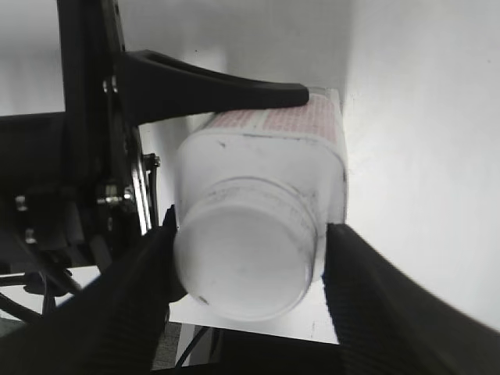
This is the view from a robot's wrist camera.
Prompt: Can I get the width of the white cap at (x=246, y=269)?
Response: about 3.5 centimeters

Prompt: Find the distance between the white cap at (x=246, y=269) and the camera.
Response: about 9.6 centimeters

